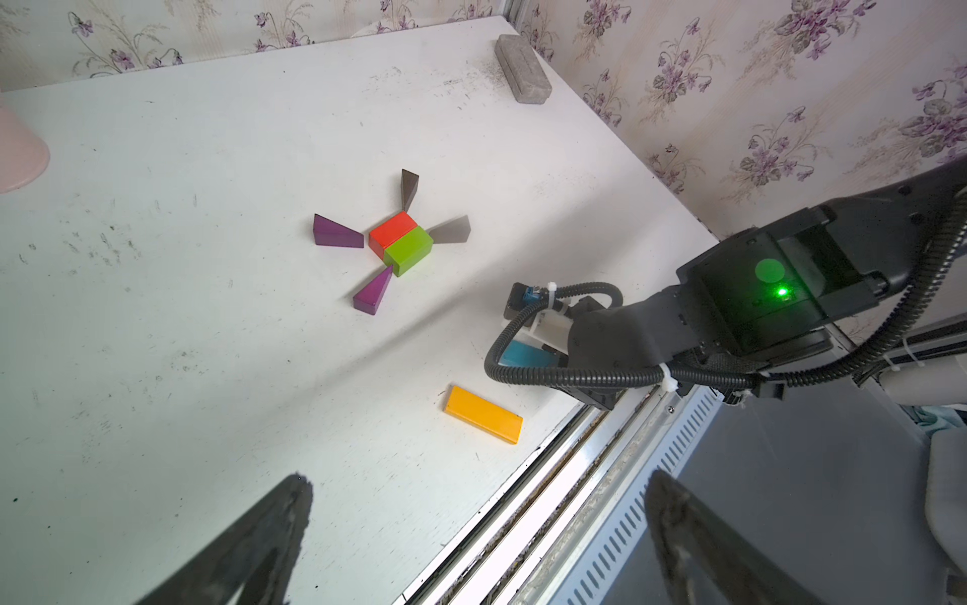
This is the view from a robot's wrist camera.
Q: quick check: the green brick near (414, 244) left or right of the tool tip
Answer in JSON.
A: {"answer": "left"}
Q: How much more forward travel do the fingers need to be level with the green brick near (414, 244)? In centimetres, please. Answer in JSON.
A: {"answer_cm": 36}
